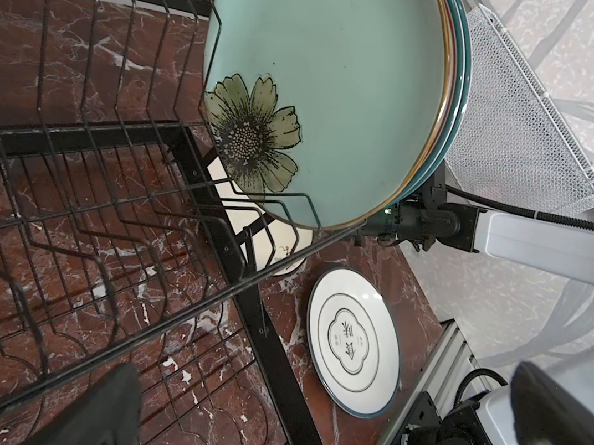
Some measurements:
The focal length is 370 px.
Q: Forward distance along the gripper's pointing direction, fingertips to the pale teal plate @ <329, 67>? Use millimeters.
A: 196
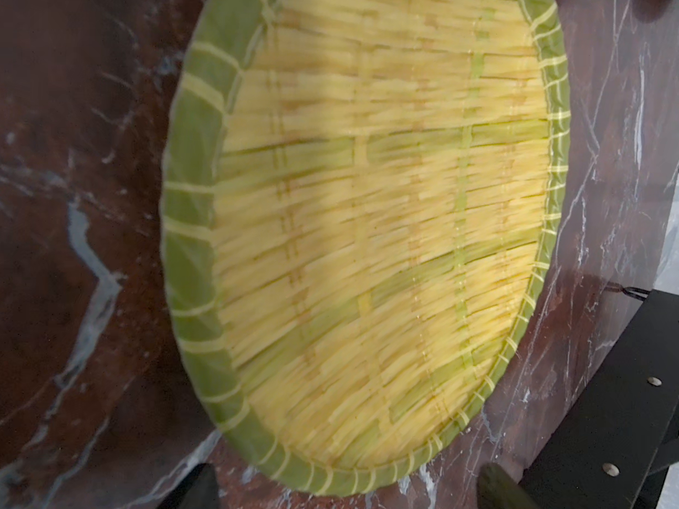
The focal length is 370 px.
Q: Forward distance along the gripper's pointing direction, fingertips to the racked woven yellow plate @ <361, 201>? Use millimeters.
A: 48
